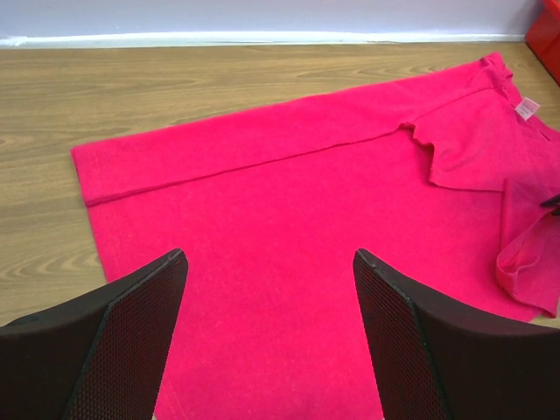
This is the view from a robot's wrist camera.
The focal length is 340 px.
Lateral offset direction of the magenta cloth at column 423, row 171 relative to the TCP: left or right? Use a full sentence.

From the hand's current position, the magenta cloth at column 423, row 171 is to the right.

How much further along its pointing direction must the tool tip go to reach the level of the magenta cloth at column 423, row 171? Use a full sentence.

The axial distance from the jaws to the magenta cloth at column 423, row 171 is 25.0 centimeters.

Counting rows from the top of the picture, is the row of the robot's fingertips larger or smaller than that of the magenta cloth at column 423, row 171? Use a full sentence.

The row number is larger for the robot's fingertips.

